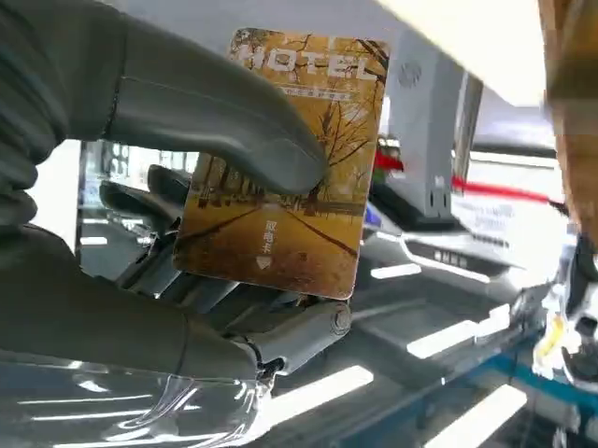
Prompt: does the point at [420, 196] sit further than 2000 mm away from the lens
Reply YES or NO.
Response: NO

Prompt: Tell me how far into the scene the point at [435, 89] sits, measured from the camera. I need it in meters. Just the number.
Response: 1.344

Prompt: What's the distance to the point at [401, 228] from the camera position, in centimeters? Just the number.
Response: 130.6

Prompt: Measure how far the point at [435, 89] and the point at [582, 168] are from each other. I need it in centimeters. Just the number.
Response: 130.8

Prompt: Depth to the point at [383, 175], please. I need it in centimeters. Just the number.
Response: 153.0

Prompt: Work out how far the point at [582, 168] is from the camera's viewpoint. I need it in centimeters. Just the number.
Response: 15.9

